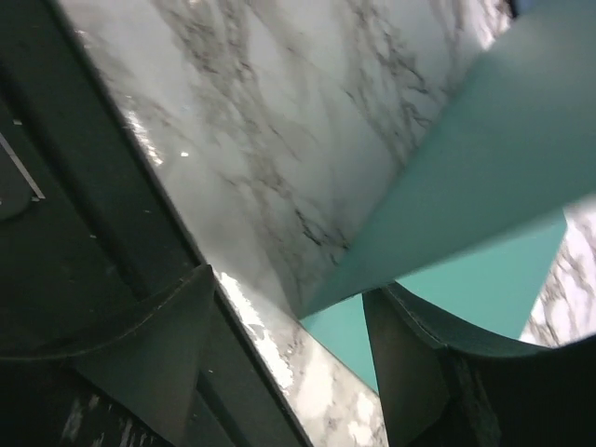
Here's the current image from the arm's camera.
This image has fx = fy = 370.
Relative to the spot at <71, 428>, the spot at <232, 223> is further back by fifteen centimetres.
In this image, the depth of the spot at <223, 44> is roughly twenty-one centimetres.
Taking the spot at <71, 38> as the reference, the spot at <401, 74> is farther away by eleven centimetres.
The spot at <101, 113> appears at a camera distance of eighteen centimetres.
